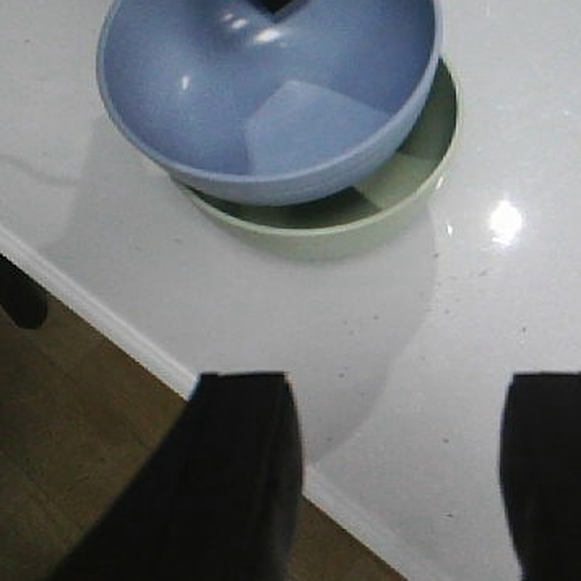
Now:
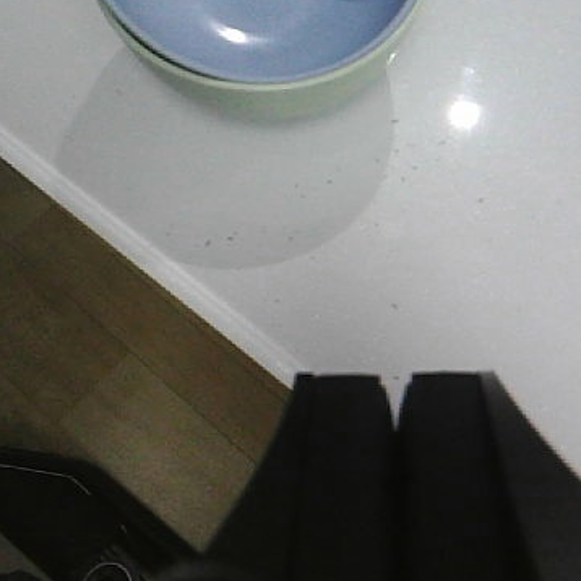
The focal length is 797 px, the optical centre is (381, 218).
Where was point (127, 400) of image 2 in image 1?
hidden
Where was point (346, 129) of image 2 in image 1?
[390, 265]
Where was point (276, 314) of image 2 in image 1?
[330, 452]
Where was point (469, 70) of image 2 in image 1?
[505, 204]
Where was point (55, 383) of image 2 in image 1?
hidden
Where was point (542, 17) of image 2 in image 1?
[572, 148]
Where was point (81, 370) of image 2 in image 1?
hidden
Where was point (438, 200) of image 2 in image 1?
[483, 331]
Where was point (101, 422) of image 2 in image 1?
hidden
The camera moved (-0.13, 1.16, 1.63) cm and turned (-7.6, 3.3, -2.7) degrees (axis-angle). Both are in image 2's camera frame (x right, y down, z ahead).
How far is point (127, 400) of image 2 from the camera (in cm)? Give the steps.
Same point in image 1: hidden, so can't triangulate
Depth ≈ 106.2 cm
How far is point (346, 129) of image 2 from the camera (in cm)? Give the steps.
Same point in image 1: (390, 265)
Lens distortion: small
Corrected for the turn = (390, 265) rotated by (7.6, -3.3, 2.7) degrees = (344, 158)
Parallax in y = 158 − 129 = 29 px
Pixels from centre = 158 − 218 = -60 px
Depth = (focal length × move down − pixels from centre × move ahead) / parallax = (797 × 1.16 − (-60) × 1.63) / 29 = (924.52 − (-97.8)) / 29 = 1022.32 / 29 = 35.3 cm
